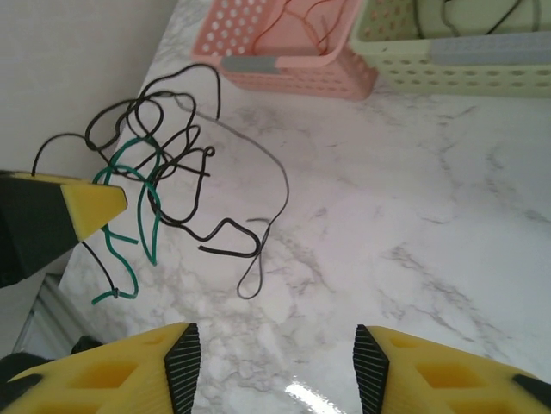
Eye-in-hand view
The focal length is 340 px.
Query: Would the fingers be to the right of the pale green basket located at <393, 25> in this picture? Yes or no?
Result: no
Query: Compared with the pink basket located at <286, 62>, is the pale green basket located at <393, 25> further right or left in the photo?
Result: right
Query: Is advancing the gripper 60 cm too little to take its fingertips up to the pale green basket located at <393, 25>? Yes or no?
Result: no
